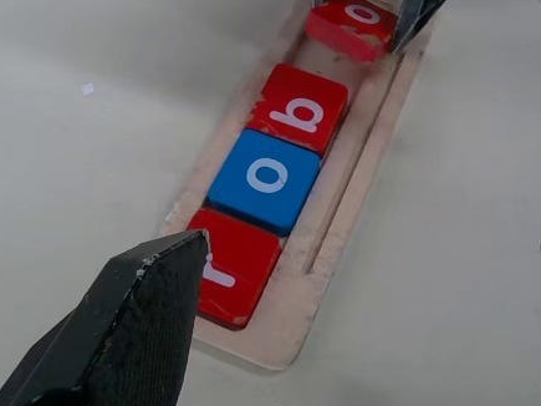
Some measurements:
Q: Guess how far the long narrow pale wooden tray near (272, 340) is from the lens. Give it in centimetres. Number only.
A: 15
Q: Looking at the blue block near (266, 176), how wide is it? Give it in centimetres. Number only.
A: 3
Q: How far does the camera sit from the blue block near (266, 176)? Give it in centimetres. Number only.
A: 17
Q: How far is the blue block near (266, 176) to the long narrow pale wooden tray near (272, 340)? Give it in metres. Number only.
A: 0.06
